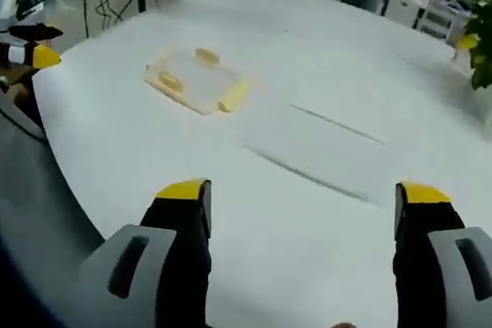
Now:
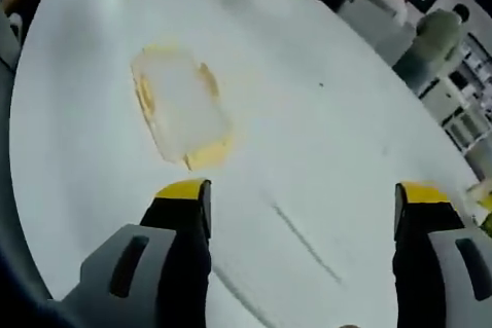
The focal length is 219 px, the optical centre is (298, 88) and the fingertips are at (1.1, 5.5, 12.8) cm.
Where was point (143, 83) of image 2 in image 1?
[164, 77]
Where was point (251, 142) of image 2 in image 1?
[259, 80]
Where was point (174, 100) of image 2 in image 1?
[189, 80]
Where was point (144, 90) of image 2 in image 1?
[167, 81]
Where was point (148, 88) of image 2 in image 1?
[171, 77]
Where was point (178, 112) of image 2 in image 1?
[197, 85]
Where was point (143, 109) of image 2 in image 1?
[171, 94]
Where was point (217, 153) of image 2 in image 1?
[241, 93]
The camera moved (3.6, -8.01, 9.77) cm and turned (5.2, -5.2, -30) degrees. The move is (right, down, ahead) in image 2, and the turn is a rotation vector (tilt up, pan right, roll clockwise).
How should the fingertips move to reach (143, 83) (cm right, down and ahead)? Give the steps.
In image 1: (164, 77)
Lens distortion: too large to triangulate
Depth by eye ~ 21.5 cm
Right of the camera ~ -18.7 cm
Down from the camera ~ -0.6 cm
Offset = (right, down, depth) - fingertips = (-18.7, -0.6, 21.5) - (1.1, 5.5, 12.8) = (-19.8, -6.1, 8.7) cm
Would closing now pinch that exact spot? no
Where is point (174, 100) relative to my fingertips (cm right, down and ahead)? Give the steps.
In image 1: (189, 80)
Lens distortion: too large to triangulate
Depth by eye ~ 25.9 cm
Right of the camera ~ -16.7 cm
Down from the camera ~ 1.6 cm
Offset = (right, down, depth) - fingertips = (-16.7, 1.6, 25.9) - (1.1, 5.5, 12.8) = (-17.8, -3.9, 13.1) cm
Would closing now pinch that exact spot? no
